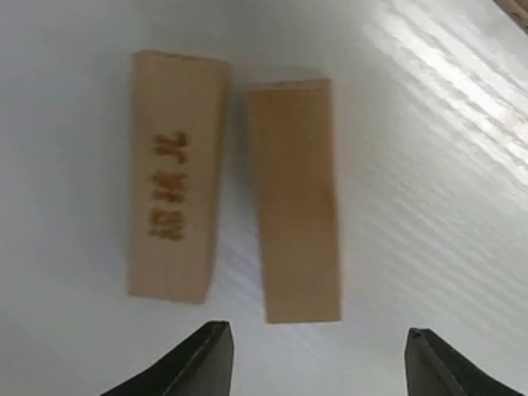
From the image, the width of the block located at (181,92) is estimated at 2.5 centimetres.
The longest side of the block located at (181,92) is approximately 7.4 centimetres.
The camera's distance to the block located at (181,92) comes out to 16.5 centimetres.
